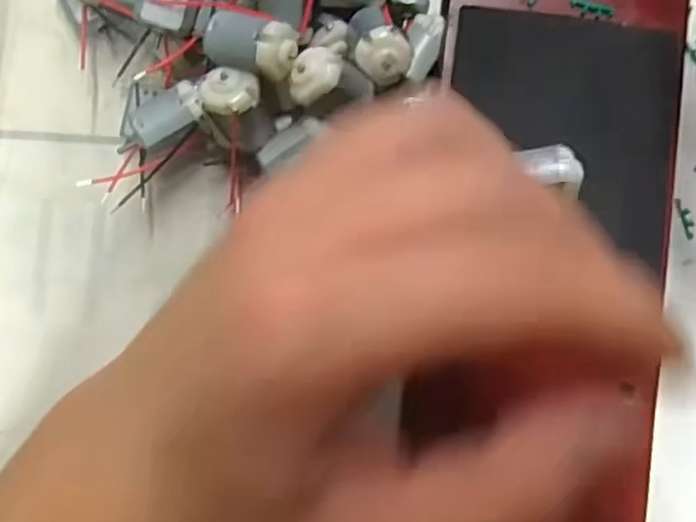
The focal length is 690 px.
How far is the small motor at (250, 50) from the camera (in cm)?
22.0
